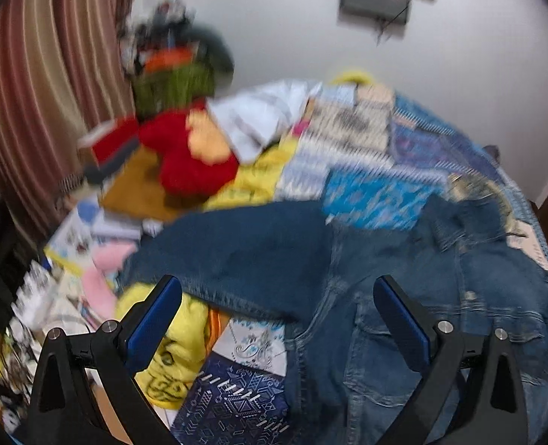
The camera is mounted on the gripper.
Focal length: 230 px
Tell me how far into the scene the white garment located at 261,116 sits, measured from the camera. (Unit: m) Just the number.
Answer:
0.552
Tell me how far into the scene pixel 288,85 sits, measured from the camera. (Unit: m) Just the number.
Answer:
0.700
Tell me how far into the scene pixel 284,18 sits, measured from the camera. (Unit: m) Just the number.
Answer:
1.020
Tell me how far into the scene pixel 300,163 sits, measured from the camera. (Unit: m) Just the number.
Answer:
0.430
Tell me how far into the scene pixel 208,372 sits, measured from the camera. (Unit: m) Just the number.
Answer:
0.209
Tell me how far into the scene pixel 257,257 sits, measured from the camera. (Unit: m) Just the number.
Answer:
0.268
